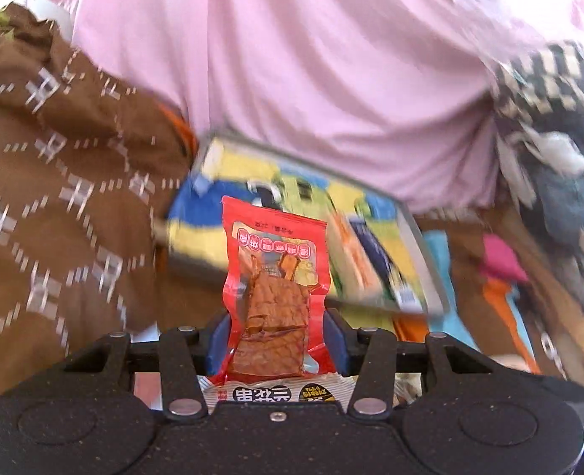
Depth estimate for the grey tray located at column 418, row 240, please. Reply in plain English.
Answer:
About 47.7 cm.
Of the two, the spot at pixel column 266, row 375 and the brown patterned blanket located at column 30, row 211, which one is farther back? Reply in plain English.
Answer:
The brown patterned blanket located at column 30, row 211, I'd say.
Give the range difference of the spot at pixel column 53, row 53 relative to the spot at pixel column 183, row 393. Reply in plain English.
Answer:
The gap is 15.0 cm.
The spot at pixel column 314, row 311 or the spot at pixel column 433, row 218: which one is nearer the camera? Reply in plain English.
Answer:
The spot at pixel column 314, row 311 is nearer.
